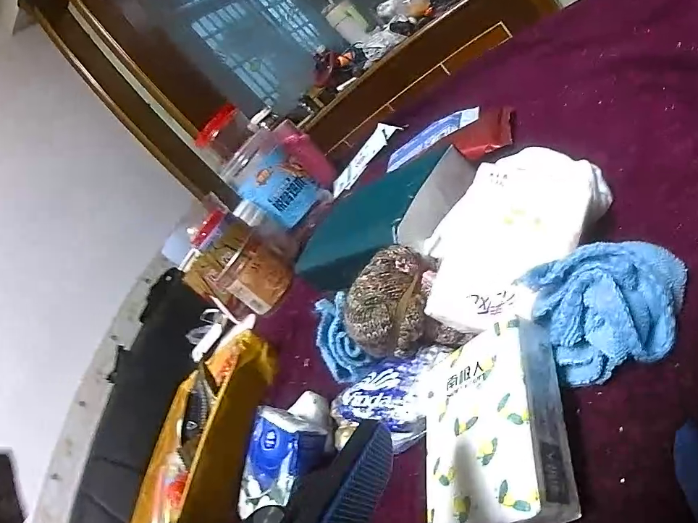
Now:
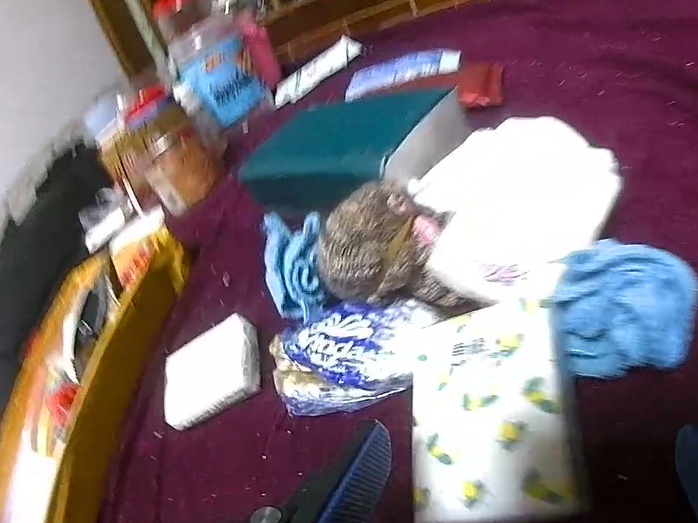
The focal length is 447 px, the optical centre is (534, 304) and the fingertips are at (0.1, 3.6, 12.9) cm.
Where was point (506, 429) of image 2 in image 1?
[484, 446]
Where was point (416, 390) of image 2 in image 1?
[428, 425]
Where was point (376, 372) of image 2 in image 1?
[404, 415]
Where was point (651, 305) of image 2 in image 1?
[613, 300]
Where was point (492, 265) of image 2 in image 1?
[481, 298]
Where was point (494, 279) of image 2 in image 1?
[484, 310]
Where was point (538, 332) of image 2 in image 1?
[509, 351]
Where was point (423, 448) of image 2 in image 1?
[431, 473]
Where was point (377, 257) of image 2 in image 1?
[388, 315]
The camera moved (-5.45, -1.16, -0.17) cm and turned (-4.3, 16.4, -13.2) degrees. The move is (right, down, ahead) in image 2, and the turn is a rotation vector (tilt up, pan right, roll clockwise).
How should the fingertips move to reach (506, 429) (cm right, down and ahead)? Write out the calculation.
Same point in image 1: (484, 446)
Lens distortion: small
Without the rotation = (484, 446) rotated by (4.3, -16.4, 13.2) degrees = (319, 389)
Shift in x = 319 - 506 = -187 px
Pixels from centre = 319 - 534 = -215 px
Depth = (focal length * move right - pixels from centre * move ahead) / shift = (447 * (-5.45) - (-215) * (-0.17)) / (-187) = (-2436.15 - 36.55) / (-187) = -2472.7 / (-187) = 13.2 cm
Right of the camera = (x - centre x) * depth / focal length = (506 - 534) * 13.2 / 447 = -0.8 cm
Down from the camera = (y - centre y) * depth / focal length = (429 - 304) * 13.2 / 447 = 3.7 cm
Offset = (right, down, depth) - fingertips = (-0.8, 3.7, 13.2) - (0.1, 3.6, 12.9) = (-0.9, 0.1, 0.3) cm
Between the fingers? yes
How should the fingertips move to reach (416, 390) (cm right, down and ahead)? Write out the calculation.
Same point in image 1: (428, 425)
Lens distortion: small
Without the rotation = (428, 425) rotated by (4.3, -16.4, 13.2) degrees = (258, 357)
Shift in x = 258 - 416 = -158 px
Pixels from centre = 258 - 534 = -276 px
Depth = (focal length * move right - pixels from centre * move ahead) / shift = (447 * (-5.45) - (-276) * (-0.17)) / (-158) = (-2436.15 - 46.92) / (-158) = -2483.07 / (-158) = 15.7 cm
Right of the camera: about -4.3 cm
Down from the camera: about 3.2 cm
Offset = (right, down, depth) - fingertips = (-4.3, 3.2, 15.7) - (0.1, 3.6, 12.9) = (-4.4, -0.4, 2.8) cm
Between the fingers? no
